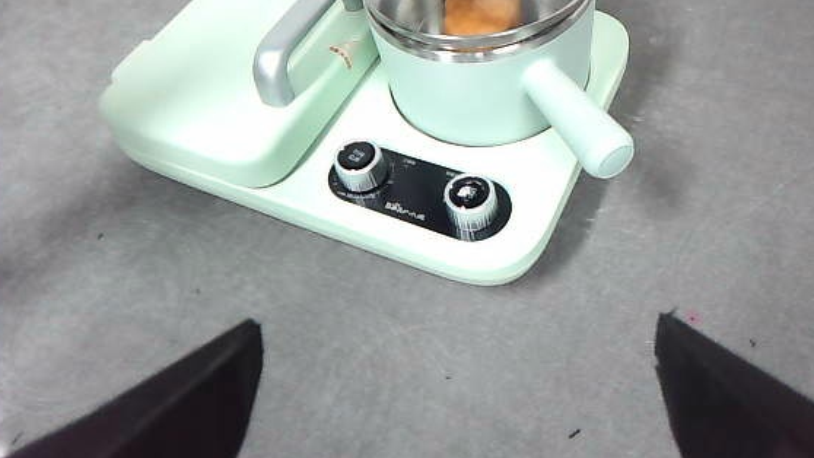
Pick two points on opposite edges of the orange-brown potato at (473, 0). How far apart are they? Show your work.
True span ≈ 5.0 cm
Edge pixels: (445, 0), (520, 0)
Apparent span = 520 − 445 = 75 px
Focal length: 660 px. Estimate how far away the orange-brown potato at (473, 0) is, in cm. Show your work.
Depth = focal length × true span ÷ apparent span = 660 × 5.0 ÷ 75 = 44.0 cm
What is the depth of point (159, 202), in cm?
54.1
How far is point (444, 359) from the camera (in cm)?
42.8
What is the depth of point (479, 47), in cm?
39.1
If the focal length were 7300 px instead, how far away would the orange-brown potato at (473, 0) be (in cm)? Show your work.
Depth = focal length × true span ÷ apparent span = 7300 × 5.0 ÷ 75 = 486.7 cm
